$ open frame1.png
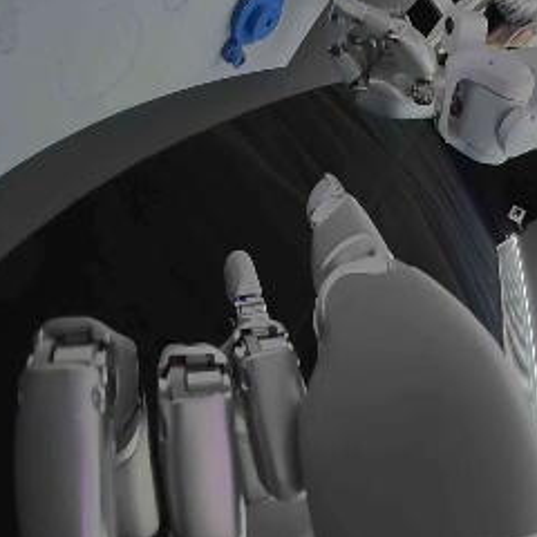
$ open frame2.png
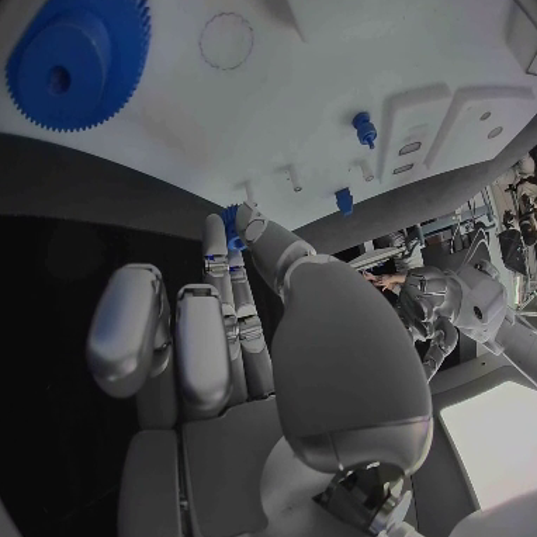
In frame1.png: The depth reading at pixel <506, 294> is 74.2 inches.
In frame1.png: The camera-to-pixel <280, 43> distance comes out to 14.2 inches.
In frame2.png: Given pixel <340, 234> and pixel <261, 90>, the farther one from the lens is pixel <340, 234>.
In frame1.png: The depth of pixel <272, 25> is 10.6 inches.
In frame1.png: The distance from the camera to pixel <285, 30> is 13.3 inches.
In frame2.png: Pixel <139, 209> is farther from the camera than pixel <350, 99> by 2.1 inches.
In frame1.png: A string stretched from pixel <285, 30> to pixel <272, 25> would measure 3.3 inches.
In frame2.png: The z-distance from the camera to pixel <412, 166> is 6.5 inches.
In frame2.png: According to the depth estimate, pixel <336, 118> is 4.5 inches from the camera.
